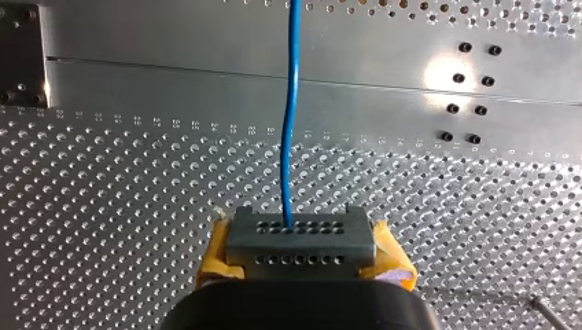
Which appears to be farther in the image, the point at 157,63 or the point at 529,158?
the point at 529,158

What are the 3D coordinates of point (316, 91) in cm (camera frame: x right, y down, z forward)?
(2.4, -8.8, 42.7)

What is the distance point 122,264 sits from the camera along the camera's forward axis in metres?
0.49

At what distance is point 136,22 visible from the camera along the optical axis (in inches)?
15.97

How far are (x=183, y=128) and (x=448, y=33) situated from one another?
0.937 feet

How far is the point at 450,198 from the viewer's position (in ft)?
1.52

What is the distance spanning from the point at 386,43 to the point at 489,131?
5.73 inches

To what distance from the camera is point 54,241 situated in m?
0.48

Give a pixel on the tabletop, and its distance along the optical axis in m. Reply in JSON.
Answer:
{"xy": [441, 72], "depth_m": 0.422}

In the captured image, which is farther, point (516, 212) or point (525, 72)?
point (516, 212)

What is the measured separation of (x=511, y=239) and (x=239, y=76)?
1.177 feet

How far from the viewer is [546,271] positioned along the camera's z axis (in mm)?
493

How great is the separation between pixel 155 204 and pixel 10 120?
0.17 metres

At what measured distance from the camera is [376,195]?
463 millimetres

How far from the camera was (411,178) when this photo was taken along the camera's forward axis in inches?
17.96

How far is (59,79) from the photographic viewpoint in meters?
0.42

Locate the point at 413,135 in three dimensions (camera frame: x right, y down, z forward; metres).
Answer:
(0.129, -0.044, 0.441)

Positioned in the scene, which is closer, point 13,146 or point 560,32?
point 560,32
